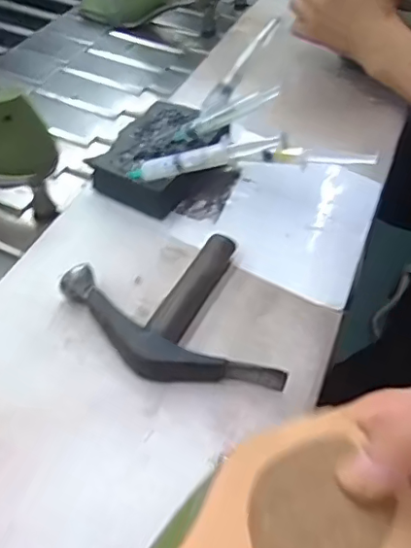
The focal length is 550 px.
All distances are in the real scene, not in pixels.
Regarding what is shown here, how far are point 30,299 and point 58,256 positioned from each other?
0.149 feet

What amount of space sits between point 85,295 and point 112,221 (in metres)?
0.10

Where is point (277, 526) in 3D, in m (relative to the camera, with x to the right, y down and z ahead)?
(0.028, 0.097, 0.227)

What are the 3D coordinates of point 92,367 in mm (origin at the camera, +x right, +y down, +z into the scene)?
(-78, 64, 388)

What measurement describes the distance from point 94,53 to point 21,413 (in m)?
0.58

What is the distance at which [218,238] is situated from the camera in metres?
0.44

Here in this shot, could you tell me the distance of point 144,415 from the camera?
369 mm

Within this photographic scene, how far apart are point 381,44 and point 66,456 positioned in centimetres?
52.2

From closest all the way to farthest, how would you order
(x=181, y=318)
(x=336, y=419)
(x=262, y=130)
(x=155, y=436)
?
(x=336, y=419) → (x=155, y=436) → (x=181, y=318) → (x=262, y=130)

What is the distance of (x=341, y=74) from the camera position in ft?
2.17

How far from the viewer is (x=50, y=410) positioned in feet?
1.21

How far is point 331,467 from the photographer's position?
10.21 inches

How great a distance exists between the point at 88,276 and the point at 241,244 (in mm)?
137

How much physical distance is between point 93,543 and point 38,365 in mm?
119

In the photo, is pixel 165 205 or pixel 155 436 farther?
pixel 165 205

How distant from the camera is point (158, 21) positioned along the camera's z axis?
0.83m

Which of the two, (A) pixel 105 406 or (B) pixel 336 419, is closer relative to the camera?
(B) pixel 336 419

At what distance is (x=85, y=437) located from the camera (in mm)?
358

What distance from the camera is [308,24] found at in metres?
0.64

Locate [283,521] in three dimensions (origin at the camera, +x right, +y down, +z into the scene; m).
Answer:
(0.030, 0.096, 0.230)

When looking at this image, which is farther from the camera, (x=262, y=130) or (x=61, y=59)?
(x=61, y=59)

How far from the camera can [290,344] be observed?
41.6cm

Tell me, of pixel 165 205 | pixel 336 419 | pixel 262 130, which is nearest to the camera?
pixel 336 419
